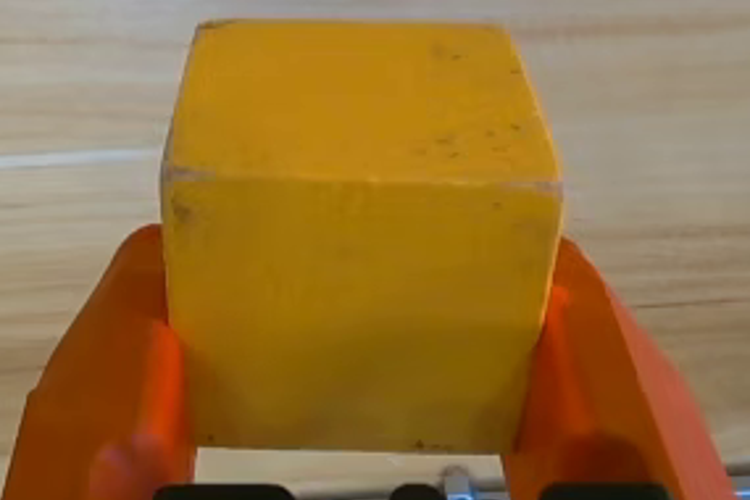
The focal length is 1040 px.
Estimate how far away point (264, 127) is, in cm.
11.4
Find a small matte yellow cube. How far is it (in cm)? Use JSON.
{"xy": [361, 188], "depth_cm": 10.8}
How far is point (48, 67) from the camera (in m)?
0.217
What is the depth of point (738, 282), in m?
0.253
